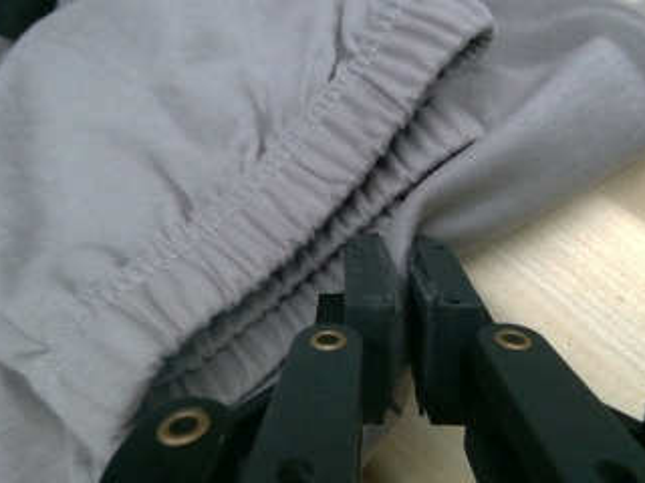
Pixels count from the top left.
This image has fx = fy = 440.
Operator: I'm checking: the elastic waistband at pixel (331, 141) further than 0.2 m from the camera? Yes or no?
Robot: No.
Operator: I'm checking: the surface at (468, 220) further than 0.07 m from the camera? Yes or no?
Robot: Yes.
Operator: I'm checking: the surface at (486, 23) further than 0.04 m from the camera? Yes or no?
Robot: Yes.
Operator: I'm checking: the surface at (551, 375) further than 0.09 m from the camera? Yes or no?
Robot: No.
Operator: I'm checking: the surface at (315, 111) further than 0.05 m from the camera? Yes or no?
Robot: Yes.
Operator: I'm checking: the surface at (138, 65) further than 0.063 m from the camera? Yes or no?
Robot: Yes.
